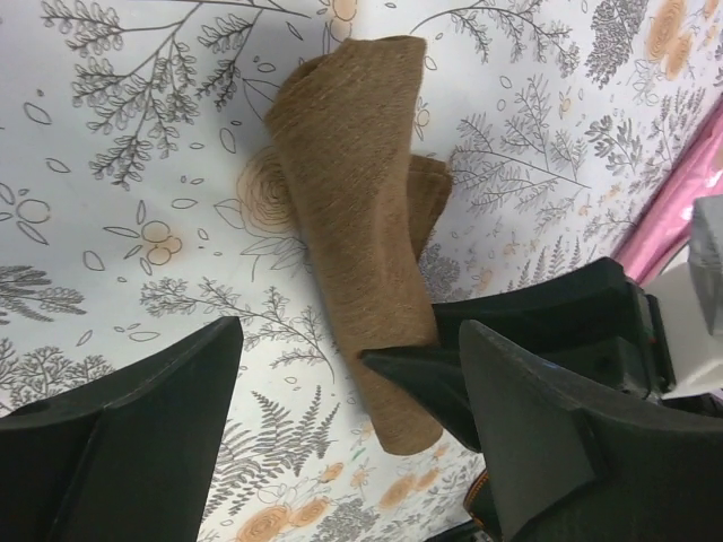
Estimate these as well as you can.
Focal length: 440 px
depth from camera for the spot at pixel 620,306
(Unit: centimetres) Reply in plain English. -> Around 19.3 centimetres.
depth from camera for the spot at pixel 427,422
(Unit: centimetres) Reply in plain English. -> Around 26.5 centimetres.
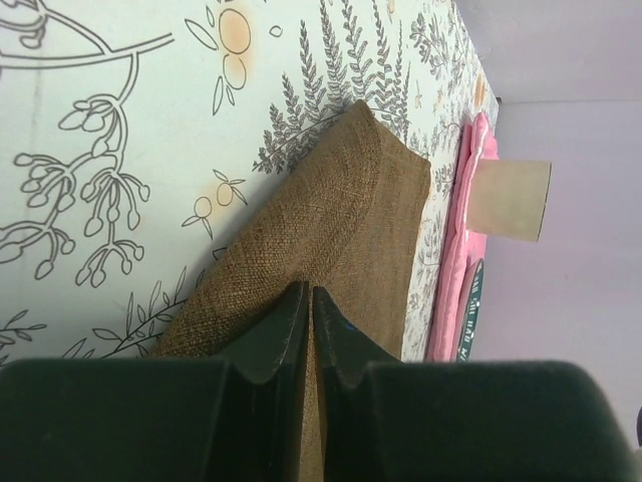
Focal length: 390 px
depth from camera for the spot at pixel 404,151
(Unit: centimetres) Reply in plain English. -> Around 23.7 centimetres.
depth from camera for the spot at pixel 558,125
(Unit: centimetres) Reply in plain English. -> Around 67.8 centimetres.
